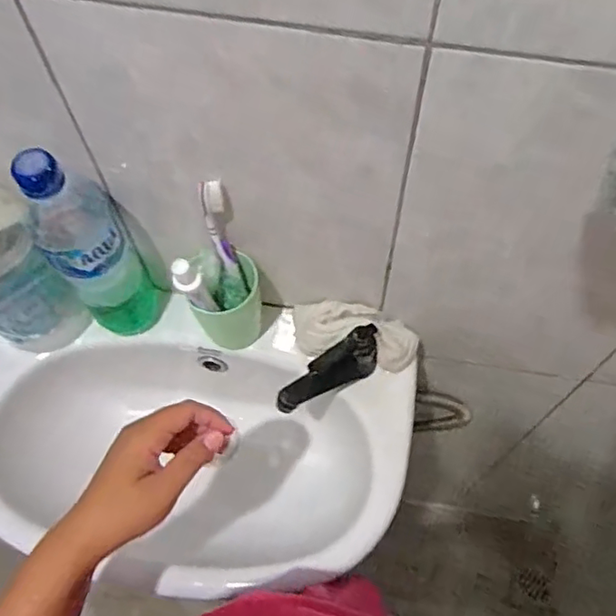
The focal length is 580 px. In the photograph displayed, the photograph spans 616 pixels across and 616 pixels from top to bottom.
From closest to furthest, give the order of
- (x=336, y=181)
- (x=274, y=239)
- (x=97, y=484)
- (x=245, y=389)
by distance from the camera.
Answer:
(x=97, y=484) < (x=336, y=181) < (x=274, y=239) < (x=245, y=389)

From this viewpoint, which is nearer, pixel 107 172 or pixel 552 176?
pixel 552 176

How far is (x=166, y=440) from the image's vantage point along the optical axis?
0.403 metres

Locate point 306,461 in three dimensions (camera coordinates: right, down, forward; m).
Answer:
(-0.002, 0.176, 0.648)

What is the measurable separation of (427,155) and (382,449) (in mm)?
285

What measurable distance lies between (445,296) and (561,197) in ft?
0.595

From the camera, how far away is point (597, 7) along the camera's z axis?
11.87 inches

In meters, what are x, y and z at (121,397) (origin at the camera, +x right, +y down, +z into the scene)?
(-0.204, 0.100, 0.638)

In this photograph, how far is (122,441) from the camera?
15.94 inches

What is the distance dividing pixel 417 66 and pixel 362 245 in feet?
0.629

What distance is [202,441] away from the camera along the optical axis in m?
0.405

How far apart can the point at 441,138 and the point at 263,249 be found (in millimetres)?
218

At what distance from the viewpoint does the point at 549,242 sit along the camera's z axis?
1.509ft

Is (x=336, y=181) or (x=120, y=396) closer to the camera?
(x=336, y=181)

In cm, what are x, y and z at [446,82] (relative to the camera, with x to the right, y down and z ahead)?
(8.5, -13.7, 35.9)

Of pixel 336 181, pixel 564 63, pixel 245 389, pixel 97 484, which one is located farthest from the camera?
pixel 245 389

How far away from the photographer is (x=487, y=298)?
562 mm

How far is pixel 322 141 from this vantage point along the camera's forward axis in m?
0.421

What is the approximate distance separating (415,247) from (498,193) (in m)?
0.094

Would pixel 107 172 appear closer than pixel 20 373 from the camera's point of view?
Yes

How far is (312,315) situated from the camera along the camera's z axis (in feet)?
1.916

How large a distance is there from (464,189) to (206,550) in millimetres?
437

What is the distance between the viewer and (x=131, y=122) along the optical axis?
1.489 ft
